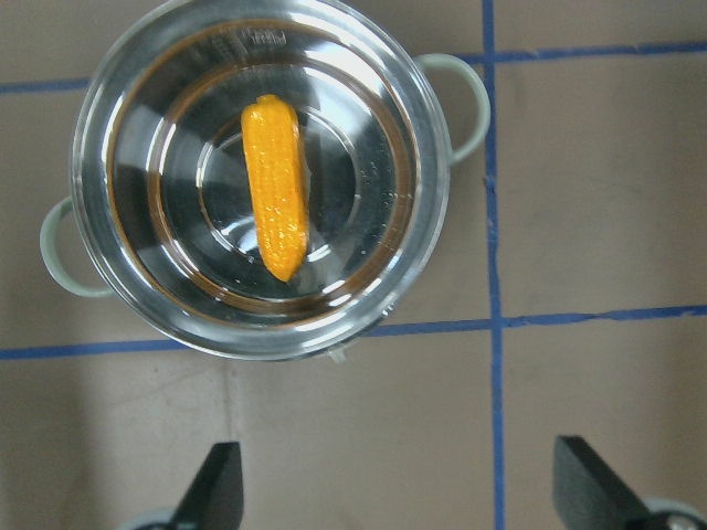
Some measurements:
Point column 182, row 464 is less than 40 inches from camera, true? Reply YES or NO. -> YES
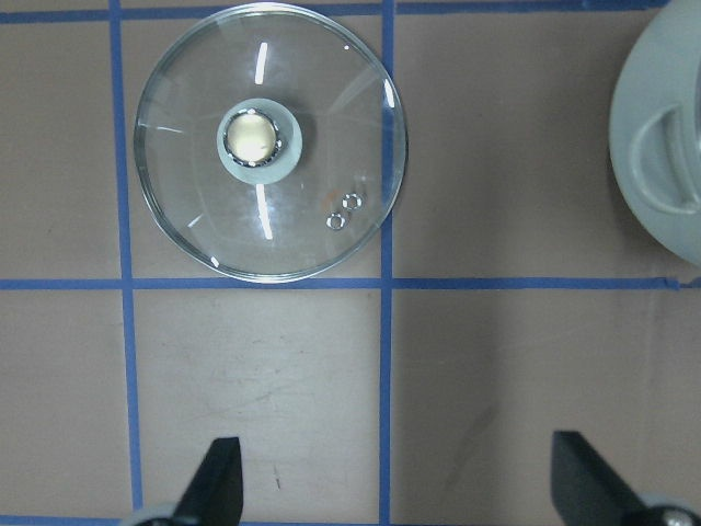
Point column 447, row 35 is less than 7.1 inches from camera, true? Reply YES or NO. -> NO
